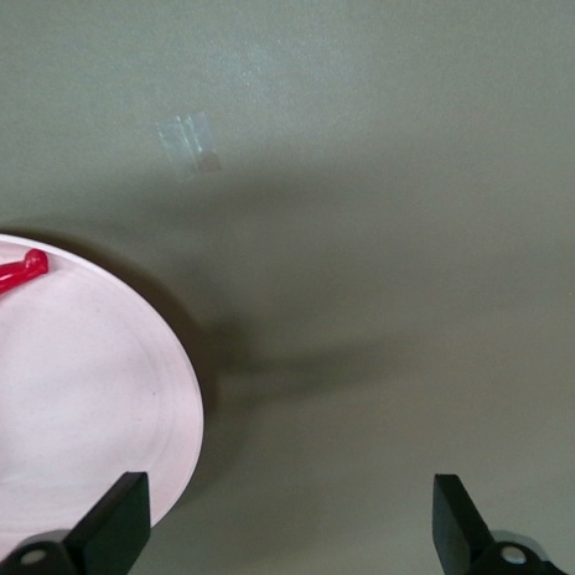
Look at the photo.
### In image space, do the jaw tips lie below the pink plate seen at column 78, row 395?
Yes.

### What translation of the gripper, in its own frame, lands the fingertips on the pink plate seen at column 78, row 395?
0.127 metres left, 0.001 metres up, 0.103 metres forward.

